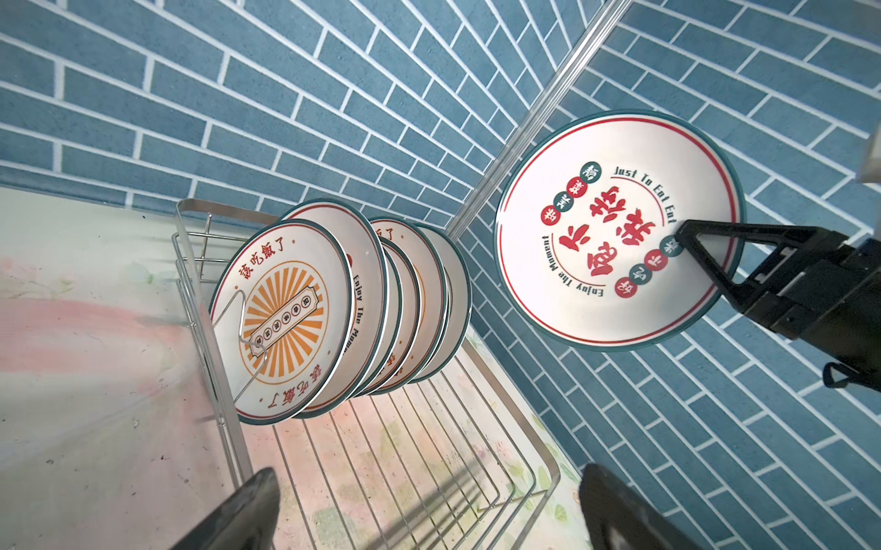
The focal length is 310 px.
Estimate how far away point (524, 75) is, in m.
0.624
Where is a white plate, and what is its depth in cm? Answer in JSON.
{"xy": [282, 294], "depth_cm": 30.6}
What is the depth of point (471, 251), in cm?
81.8
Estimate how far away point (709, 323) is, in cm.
53.5
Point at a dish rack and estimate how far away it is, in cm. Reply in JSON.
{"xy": [411, 468], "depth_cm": 38.1}
